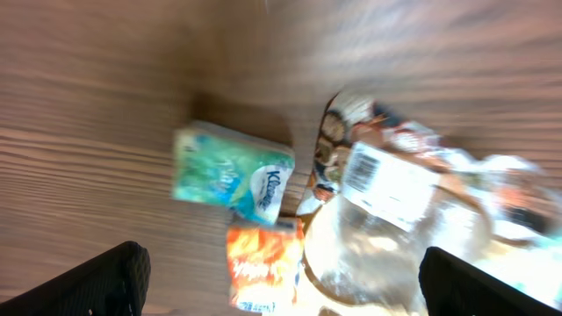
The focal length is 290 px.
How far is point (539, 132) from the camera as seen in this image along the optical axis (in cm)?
19.0

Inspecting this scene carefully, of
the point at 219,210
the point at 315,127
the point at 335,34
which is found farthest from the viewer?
the point at 219,210

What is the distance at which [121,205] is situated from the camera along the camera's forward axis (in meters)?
0.227

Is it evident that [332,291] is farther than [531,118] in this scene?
Yes

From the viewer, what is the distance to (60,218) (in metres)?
0.235

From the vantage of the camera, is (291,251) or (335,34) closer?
(335,34)

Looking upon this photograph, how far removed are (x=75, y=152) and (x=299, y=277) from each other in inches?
7.76

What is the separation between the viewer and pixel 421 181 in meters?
0.167

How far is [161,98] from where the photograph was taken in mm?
193

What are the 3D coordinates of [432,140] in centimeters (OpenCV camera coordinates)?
(8.7, -1.1, 16.5)

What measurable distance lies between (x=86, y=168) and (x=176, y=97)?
9.5cm

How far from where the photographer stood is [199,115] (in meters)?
0.196

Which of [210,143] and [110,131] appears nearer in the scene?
[210,143]

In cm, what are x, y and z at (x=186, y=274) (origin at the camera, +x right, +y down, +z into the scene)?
(-8.5, 10.2, 25.2)

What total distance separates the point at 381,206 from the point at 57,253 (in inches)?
10.86

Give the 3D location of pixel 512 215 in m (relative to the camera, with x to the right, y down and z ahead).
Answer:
(0.131, 0.032, 0.161)

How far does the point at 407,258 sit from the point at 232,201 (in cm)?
12.3

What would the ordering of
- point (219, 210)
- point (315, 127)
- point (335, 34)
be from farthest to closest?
point (219, 210) > point (315, 127) > point (335, 34)

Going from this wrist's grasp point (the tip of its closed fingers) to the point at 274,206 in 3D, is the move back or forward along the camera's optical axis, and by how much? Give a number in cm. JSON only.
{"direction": "forward", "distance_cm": 9.4}

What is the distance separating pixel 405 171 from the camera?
0.554 feet

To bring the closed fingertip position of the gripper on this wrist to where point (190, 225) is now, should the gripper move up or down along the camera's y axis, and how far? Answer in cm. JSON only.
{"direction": "down", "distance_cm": 2.0}

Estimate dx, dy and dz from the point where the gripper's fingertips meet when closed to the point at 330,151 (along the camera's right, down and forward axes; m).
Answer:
(0.033, -0.039, 0.094)

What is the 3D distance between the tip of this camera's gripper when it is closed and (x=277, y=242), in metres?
0.110

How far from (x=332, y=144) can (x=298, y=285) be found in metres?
0.120

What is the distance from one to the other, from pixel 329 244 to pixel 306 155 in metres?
0.071

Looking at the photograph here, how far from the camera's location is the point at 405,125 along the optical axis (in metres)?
0.168

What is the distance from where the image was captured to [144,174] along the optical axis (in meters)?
0.216
